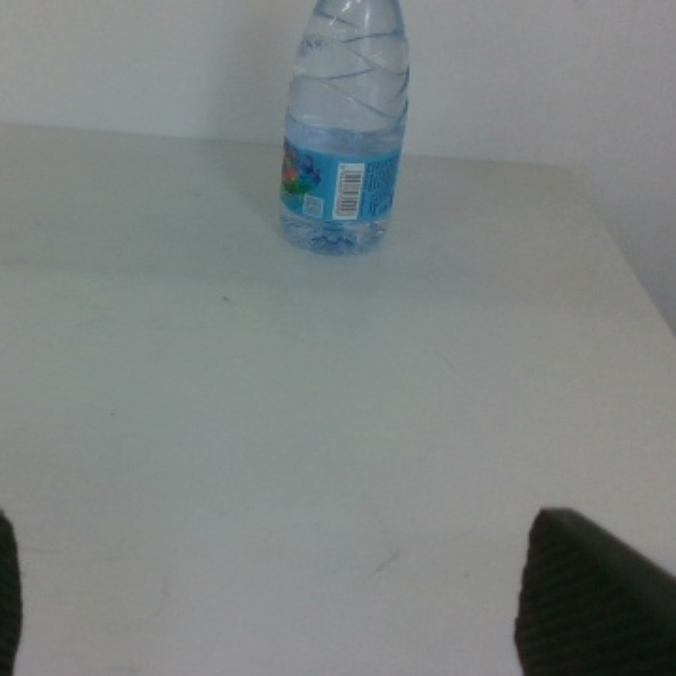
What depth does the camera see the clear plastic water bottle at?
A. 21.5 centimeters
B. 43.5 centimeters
B
